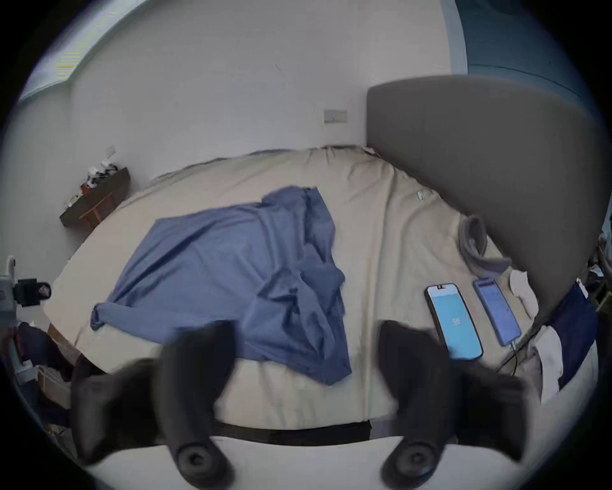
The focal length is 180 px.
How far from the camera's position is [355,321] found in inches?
10.44

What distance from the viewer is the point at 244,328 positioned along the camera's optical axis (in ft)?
0.812

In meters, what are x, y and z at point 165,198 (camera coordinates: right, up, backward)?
(-0.731, 0.244, -0.746)

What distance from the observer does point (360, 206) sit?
0.534 meters

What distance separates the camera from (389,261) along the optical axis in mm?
355

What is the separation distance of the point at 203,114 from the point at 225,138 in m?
0.284

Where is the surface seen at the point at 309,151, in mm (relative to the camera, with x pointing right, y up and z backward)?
(24, 682, -1203)

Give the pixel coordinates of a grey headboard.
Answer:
(480,150)

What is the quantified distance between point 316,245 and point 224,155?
1.310m

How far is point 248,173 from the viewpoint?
34.12 inches

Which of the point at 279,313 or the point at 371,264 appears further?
the point at 371,264

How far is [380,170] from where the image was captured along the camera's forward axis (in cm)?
81.0

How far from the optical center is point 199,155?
1217 mm

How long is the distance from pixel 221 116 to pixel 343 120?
3.052ft

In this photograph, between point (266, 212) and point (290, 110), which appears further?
point (290, 110)

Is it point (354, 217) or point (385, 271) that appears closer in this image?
point (385, 271)

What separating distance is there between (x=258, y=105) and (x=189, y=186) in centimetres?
78.9

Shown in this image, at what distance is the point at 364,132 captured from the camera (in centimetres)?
121.7
